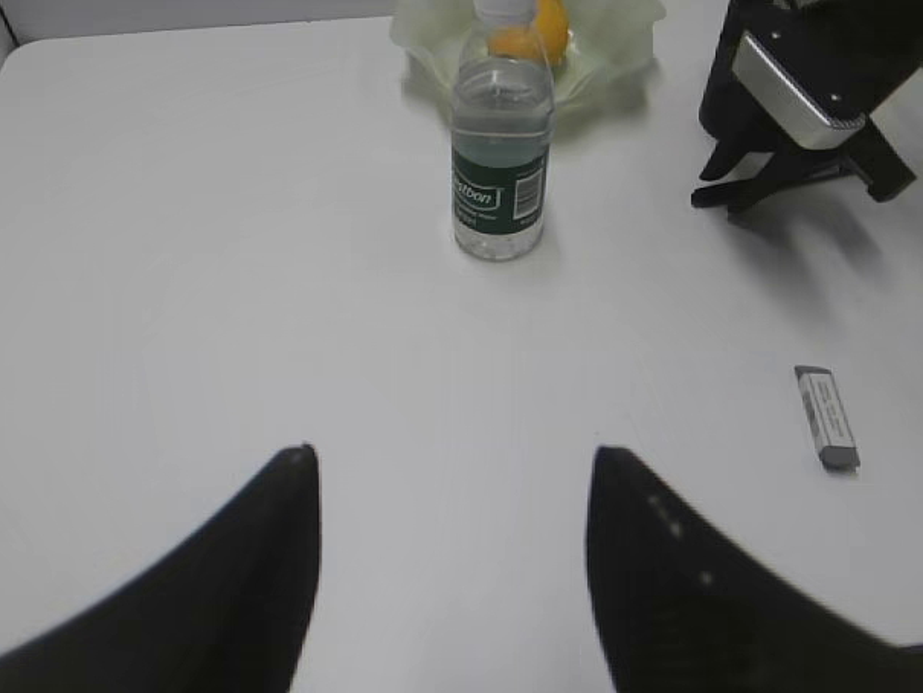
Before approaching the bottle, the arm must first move 0.032 metres to the right and 0.041 metres up.
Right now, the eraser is 0.349 metres from the gripper tips.
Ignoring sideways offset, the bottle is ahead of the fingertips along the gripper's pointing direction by 0.313 metres.
